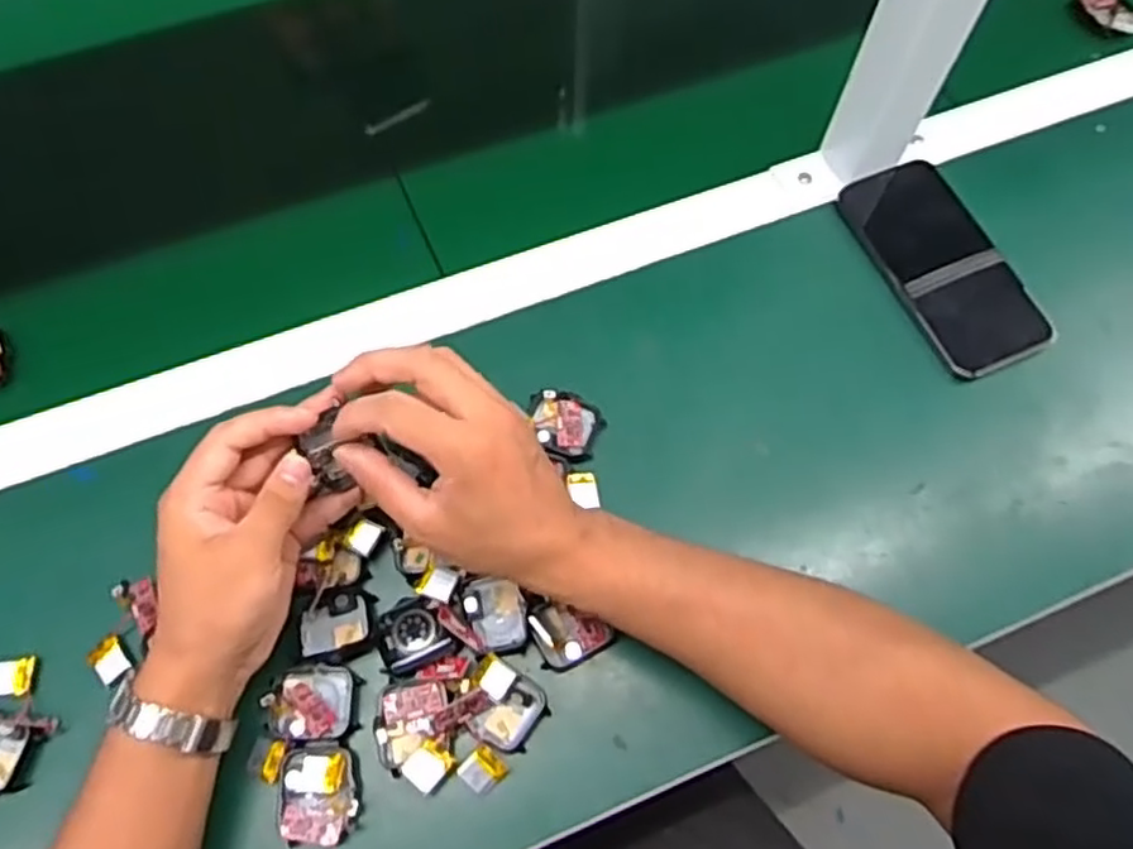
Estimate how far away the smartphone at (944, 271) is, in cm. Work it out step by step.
Edge pixels: (877, 173), (1011, 362)
True size across the view: about 15.7 cm
Size in pixels = sqrt((1011 - 877)^2 + (362 - 173)^2) = 232 px
Focal length: about 840 px
Distance = focal length * true size / size in pixels = 840 * 15.7 / 232 = 56.8 cm
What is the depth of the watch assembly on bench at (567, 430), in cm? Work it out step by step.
Edge pixels: (532, 422), (605, 422)
True size across the view: about 4.5 cm
Size in pixels = 605 - 532 = 73 px
Distance = focal length * true size / size in pixels = 840 * 4.5 / 73 = 51.8 cm
